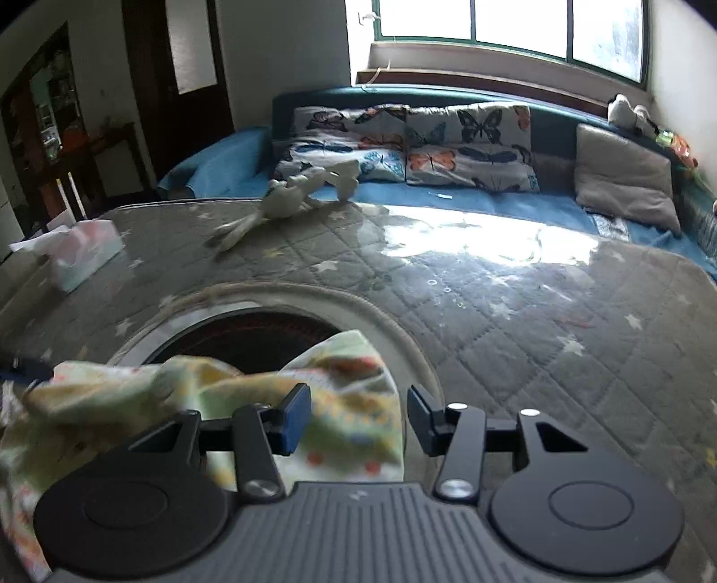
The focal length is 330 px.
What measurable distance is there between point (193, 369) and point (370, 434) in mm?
121

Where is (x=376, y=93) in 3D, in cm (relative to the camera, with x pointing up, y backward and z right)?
(105.3, -136.8, 9.1)

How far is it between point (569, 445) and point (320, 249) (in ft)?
1.099

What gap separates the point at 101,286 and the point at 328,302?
33.4cm

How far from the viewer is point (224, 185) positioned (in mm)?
1285

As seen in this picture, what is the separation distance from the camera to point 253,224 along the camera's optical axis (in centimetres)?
39.1

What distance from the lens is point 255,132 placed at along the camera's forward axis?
146.9cm

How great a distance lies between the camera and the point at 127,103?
1.682 metres

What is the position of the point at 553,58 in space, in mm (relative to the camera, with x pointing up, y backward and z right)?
(1709, -1474, 1334)

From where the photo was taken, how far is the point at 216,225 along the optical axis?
442mm

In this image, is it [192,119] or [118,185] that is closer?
[192,119]

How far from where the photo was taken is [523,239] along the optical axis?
369 mm

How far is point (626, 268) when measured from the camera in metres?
0.319

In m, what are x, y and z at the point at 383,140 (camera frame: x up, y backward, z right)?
(0.780, -1.392, 0.119)

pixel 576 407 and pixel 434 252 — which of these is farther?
pixel 434 252

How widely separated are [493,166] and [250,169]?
1115 mm

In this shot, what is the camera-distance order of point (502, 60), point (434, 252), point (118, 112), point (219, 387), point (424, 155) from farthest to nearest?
point (118, 112) > point (502, 60) > point (424, 155) > point (434, 252) > point (219, 387)

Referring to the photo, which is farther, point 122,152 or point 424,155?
point 122,152

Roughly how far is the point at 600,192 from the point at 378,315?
146.6cm

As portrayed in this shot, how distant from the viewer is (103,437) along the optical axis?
16.9 cm

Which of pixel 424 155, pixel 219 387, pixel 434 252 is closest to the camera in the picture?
pixel 219 387

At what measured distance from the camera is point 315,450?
0.616 ft

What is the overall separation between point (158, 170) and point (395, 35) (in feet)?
6.719
